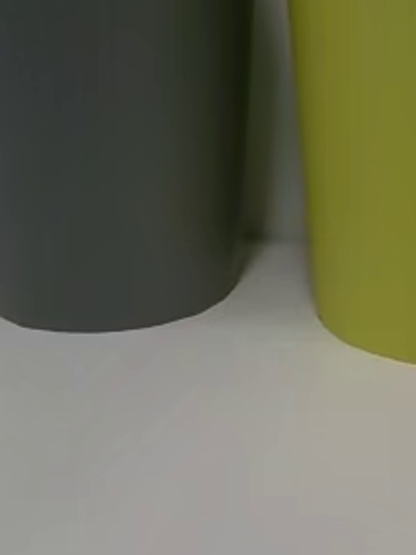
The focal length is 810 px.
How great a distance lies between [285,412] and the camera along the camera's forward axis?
0.361 meters

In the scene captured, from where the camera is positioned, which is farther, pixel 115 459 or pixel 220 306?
pixel 220 306

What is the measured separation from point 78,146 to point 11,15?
64mm

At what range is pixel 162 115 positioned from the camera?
40.8 cm

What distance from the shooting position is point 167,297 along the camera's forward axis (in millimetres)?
452

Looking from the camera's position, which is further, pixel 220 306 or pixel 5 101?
pixel 220 306

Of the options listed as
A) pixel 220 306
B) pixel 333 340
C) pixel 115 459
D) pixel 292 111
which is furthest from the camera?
pixel 292 111

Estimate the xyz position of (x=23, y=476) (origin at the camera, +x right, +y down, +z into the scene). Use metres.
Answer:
(-0.074, 0.080, 0.326)

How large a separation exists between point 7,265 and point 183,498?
0.195 meters

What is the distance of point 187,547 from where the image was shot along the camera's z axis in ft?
0.916

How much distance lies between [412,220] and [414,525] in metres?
0.147

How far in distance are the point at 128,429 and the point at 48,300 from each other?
4.59 inches

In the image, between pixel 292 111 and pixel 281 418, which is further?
pixel 292 111

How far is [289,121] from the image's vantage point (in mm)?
545

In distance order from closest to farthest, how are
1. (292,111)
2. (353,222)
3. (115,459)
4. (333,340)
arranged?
(115,459) < (353,222) < (333,340) < (292,111)

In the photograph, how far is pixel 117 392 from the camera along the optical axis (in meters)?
0.388

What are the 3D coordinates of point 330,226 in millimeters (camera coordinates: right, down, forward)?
(63, -25, 409)

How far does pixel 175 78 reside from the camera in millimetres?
403

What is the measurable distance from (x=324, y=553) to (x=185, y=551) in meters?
0.049

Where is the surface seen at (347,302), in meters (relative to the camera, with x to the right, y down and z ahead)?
(0.073, 0.013, 0.416)

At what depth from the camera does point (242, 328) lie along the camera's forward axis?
446 millimetres

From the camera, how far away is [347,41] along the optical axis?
13.95 inches

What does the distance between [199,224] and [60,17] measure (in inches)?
5.07
